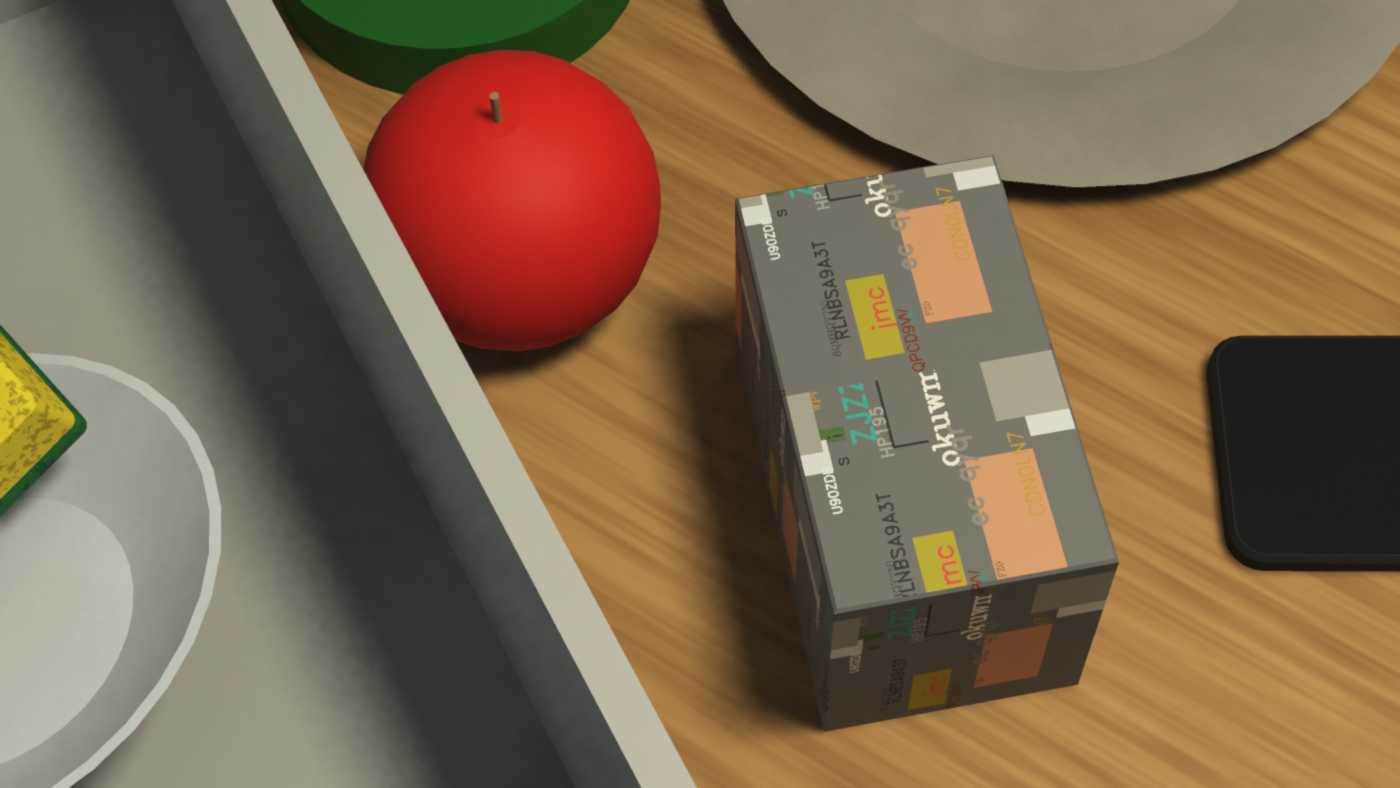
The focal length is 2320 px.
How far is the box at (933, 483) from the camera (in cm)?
58.6
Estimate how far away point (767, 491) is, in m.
0.622
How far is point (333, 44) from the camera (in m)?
0.682
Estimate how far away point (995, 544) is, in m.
0.530
